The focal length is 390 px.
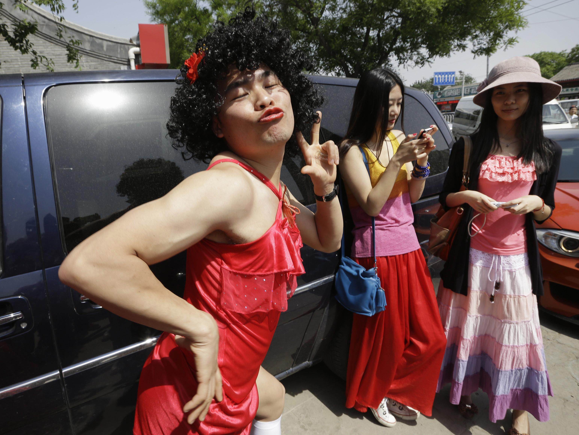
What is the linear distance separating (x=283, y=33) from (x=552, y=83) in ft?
4.69

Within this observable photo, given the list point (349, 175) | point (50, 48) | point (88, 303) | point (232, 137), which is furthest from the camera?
point (50, 48)

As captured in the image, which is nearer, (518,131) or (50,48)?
(518,131)

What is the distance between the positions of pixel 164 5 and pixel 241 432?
18905mm

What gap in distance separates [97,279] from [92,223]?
2.28ft

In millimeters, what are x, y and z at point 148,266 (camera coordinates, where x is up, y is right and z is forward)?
(-122, -355, 989)

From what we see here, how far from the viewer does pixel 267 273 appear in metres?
1.12

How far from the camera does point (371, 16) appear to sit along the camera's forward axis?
1233cm

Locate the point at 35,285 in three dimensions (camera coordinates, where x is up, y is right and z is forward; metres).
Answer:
(-0.23, -0.87, 1.35)

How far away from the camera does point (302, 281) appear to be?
197cm

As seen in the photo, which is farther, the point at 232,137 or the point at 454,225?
the point at 454,225

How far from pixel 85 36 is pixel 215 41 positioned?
1613 centimetres

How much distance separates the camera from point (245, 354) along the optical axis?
3.86ft

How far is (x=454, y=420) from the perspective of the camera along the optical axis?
2257 millimetres

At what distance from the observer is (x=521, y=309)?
6.53 feet

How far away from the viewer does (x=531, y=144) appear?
6.38 ft

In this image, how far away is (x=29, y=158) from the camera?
1.38m

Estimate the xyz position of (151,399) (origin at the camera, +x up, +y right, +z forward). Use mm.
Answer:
(-501, -380, 1085)

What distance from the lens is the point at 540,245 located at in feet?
10.3

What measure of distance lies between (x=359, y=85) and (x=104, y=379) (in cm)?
176

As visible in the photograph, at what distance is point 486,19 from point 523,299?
1343 centimetres

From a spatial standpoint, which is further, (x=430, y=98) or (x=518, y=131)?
(x=430, y=98)

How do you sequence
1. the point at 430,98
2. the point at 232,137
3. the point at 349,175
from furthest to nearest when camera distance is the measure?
the point at 430,98 > the point at 349,175 > the point at 232,137
